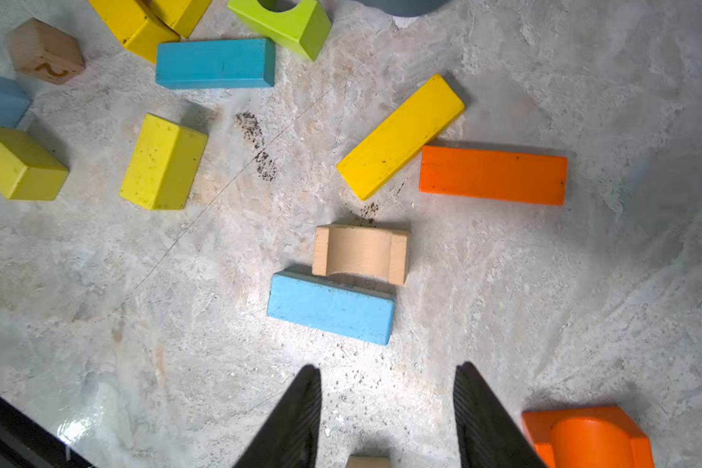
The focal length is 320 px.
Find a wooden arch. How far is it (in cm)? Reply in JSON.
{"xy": [360, 253], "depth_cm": 21.7}
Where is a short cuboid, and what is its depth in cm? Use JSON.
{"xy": [163, 162], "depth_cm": 22.0}
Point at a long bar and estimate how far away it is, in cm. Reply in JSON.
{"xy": [400, 137], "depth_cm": 21.2}
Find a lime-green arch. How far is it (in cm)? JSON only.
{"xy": [279, 15], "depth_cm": 21.2}
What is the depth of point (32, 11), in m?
0.272
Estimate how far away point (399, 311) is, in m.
0.222
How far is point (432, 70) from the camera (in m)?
0.225
